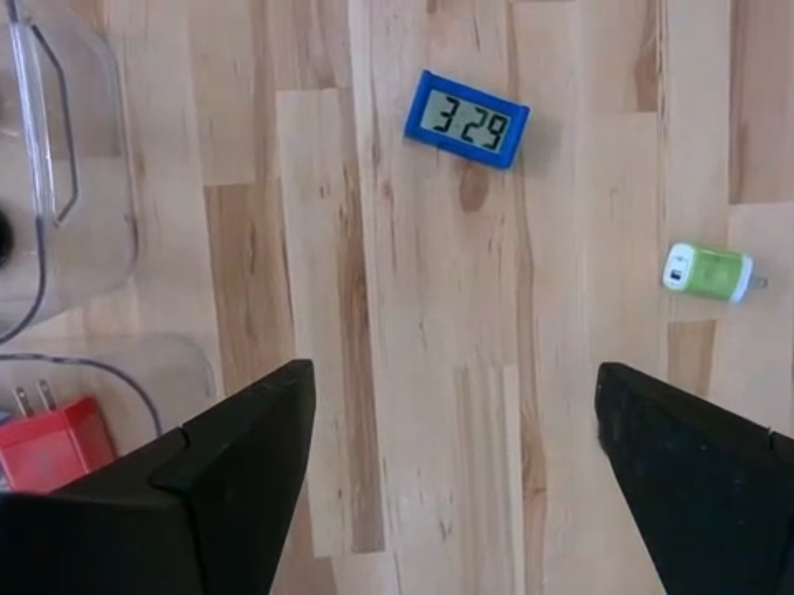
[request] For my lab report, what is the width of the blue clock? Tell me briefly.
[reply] Something like 3.6 cm.
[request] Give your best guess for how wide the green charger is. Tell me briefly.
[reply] 2.8 cm wide.
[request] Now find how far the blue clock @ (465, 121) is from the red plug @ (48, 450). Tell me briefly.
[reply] I'd say 28.5 cm.
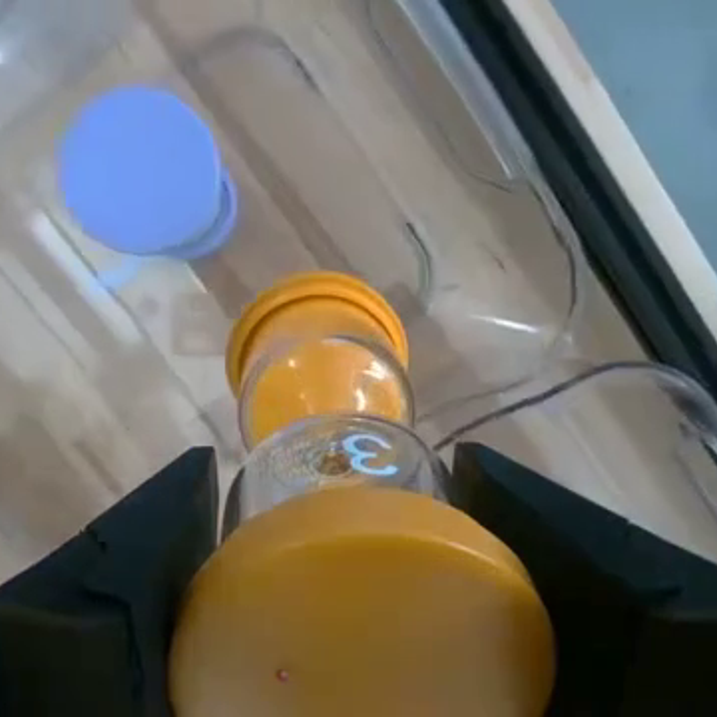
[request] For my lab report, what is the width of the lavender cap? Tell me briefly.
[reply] Something like 4.5 cm.
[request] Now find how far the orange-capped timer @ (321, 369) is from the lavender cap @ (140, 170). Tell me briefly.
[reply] I'd say 8.4 cm.
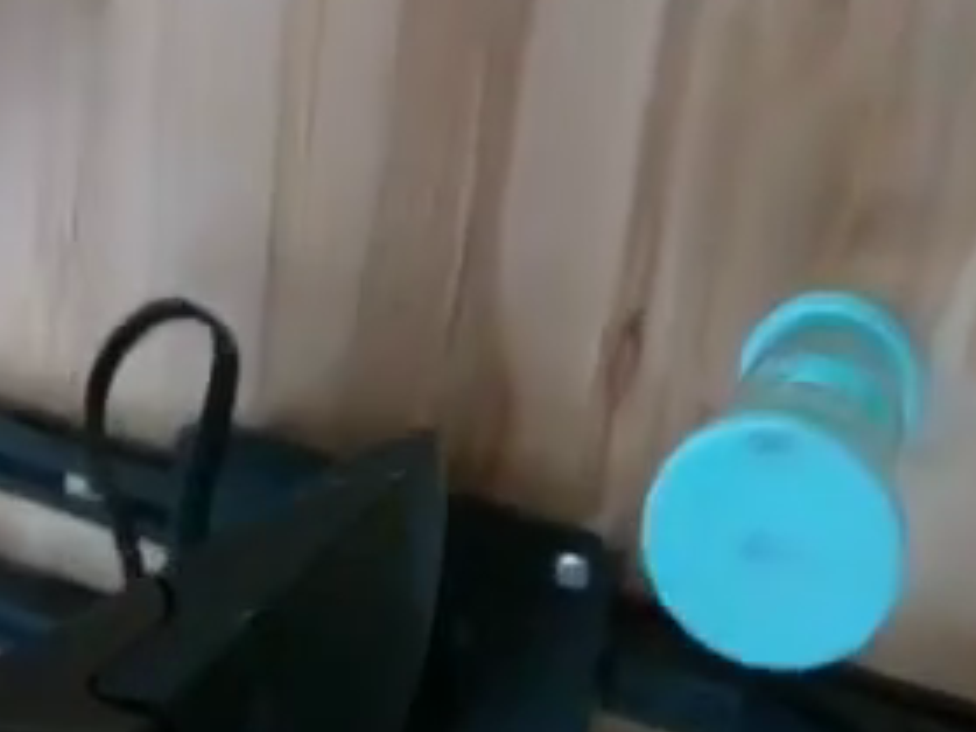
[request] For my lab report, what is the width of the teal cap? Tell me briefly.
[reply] Something like 4.3 cm.
